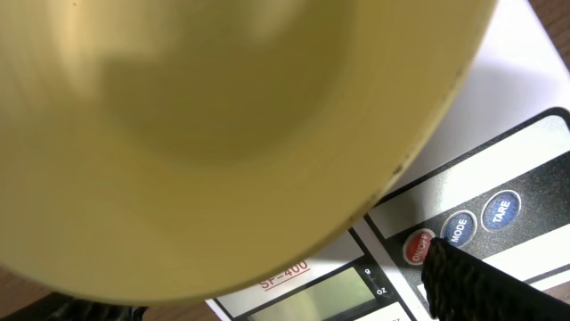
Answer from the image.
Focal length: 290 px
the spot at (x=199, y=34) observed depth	89mm
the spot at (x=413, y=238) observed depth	104mm
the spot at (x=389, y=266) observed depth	108mm
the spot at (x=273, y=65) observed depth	87mm
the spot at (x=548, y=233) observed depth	98mm
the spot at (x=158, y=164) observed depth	89mm
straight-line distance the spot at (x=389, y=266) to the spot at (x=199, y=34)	104mm
